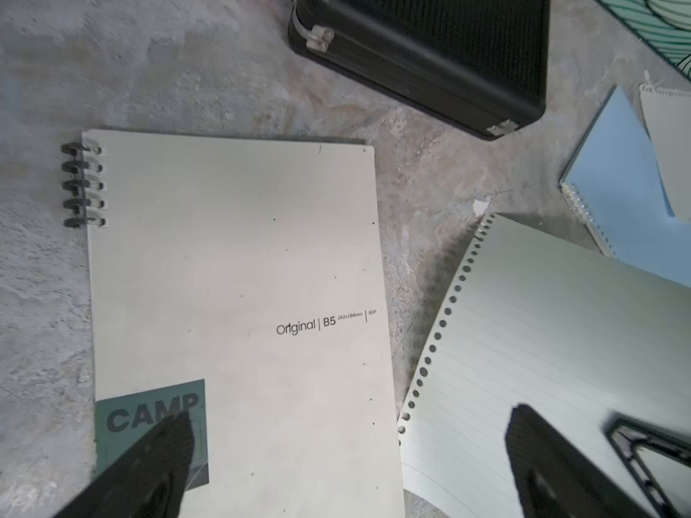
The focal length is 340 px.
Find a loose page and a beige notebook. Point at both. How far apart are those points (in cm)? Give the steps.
Loose page: pixel (685, 155), depth ≈ 48.1 cm
Beige notebook: pixel (239, 285), depth ≈ 22.1 cm
Gap in the image plane ≈ 57.0 cm
Depth gap = 48.1 − 22.1 = 26.0 cm
Straight-line distance = √(gap in the image plane² + depth gap²) = √(57.0² + 26.0²) = 62.6 cm
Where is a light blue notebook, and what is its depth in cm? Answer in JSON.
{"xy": [629, 211], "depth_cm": 40.6}
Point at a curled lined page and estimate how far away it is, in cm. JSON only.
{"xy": [550, 347], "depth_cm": 23.9}
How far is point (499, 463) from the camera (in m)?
0.24
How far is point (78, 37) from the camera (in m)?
0.20
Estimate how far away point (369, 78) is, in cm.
26.0
